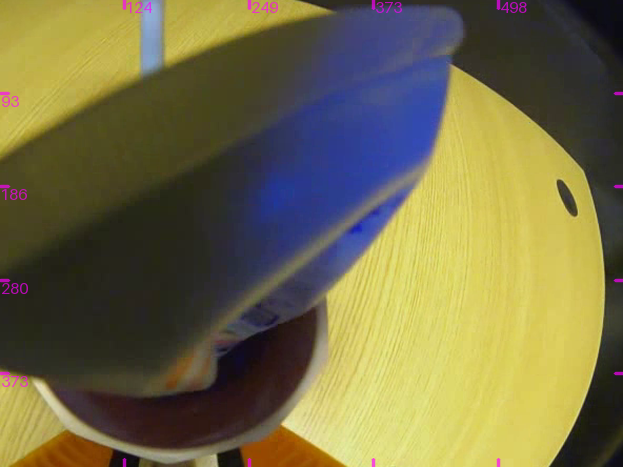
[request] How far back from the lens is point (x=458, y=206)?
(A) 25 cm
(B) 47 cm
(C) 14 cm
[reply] A
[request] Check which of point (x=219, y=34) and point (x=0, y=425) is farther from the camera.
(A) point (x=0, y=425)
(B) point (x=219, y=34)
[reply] B
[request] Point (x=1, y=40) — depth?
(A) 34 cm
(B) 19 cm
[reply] B
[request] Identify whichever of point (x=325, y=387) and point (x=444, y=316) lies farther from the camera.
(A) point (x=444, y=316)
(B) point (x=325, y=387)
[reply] A
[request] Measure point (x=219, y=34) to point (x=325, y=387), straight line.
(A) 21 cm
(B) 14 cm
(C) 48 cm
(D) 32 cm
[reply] D
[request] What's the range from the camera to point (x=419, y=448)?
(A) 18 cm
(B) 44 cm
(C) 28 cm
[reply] A
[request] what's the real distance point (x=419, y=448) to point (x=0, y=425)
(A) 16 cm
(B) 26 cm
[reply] B
